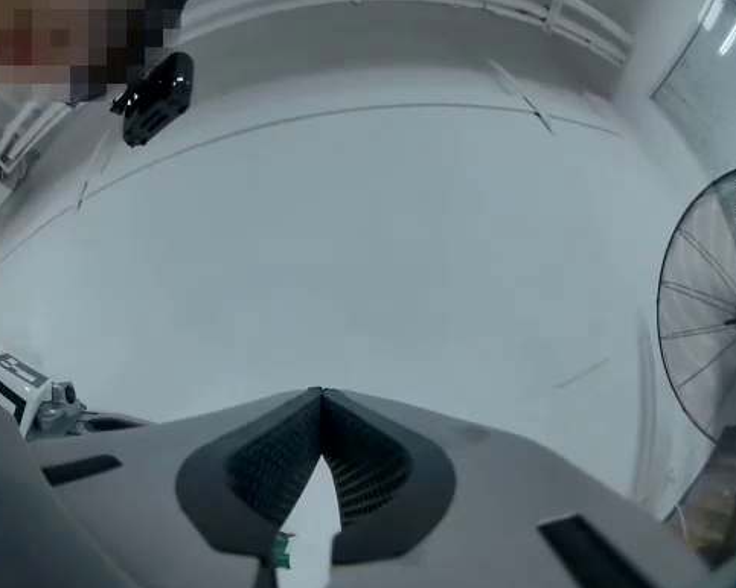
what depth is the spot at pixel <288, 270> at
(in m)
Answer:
I'd say 0.60 metres.
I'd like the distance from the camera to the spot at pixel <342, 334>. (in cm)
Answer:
57 centimetres, roughly.
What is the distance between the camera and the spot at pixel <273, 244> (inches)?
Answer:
It's 24 inches away.
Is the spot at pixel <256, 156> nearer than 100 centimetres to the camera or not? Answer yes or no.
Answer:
Yes.
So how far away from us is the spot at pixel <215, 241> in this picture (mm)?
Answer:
About 608 millimetres from the camera.
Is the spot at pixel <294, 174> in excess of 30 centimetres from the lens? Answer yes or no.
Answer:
Yes.
